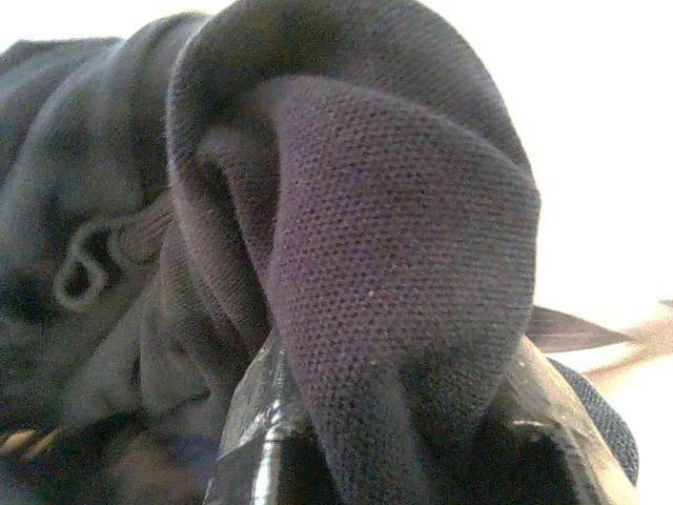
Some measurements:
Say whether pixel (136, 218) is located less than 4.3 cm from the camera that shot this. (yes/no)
no
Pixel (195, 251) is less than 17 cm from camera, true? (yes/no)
yes
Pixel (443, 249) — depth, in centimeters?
It's about 5.5 cm away.
